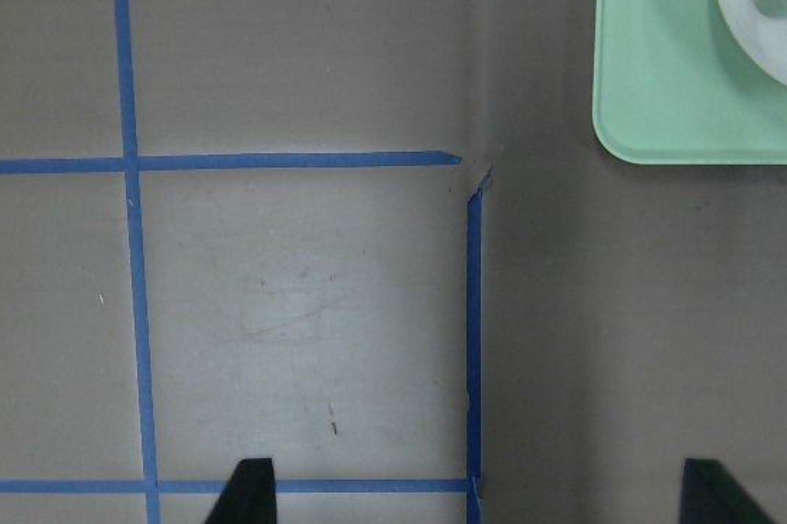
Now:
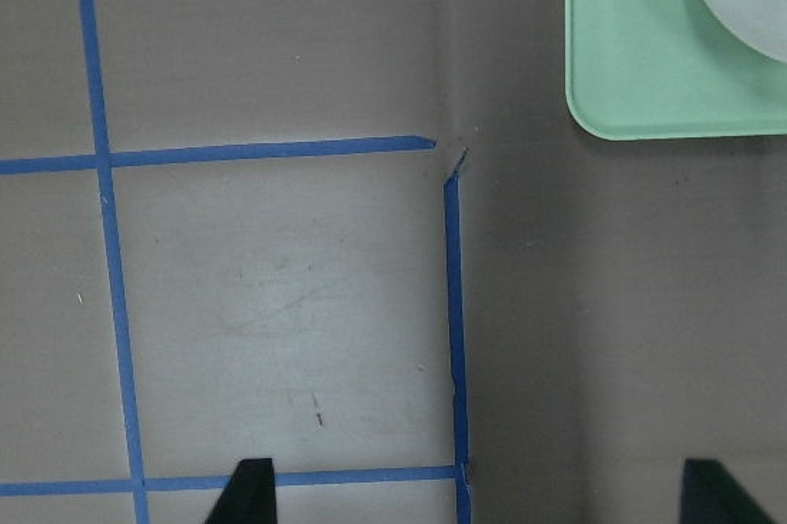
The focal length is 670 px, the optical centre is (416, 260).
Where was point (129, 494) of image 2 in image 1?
[141, 495]
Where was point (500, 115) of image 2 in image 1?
[526, 134]
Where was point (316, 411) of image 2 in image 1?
[331, 420]
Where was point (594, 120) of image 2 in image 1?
[619, 144]
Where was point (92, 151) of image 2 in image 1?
[120, 153]
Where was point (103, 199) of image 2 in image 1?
[129, 202]
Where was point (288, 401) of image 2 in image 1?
[304, 409]
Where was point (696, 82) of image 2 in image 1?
[720, 110]
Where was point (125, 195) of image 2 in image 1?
[151, 199]
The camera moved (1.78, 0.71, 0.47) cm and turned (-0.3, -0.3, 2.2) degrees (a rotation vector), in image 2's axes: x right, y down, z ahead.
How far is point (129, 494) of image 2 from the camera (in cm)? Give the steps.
In image 1: (141, 495)
Lens distortion: small
Corrected for the turn = (141, 495) rotated by (0.3, 0.3, -2.2) degrees = (155, 501)
Parallax in x = 155 - 129 = 26 px
Pixels from centre = 155 - 416 = -261 px
Depth = (focal length × move right - pixels from centre × move ahead) / parallax = (670 × 1.78 - (-261) × 0.47) / 26 = (1192.6 - (-122.67)) / 26 = 1315.27 / 26 = 50.6 cm
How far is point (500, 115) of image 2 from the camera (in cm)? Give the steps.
In image 1: (526, 134)
Lens distortion: small
Corrected for the turn = (526, 134) rotated by (0.3, 0.3, -2.2) degrees = (525, 126)
Parallax in x = 525 - 500 = 25 px
Pixels from centre = 525 - 416 = 109 px
Depth = (focal length × move right - pixels from centre × move ahead) / parallax = (670 × 1.78 - 109 × 0.47) / 25 = (1192.6 - 51.23) / 25 = 1141.37 / 25 = 45.7 cm
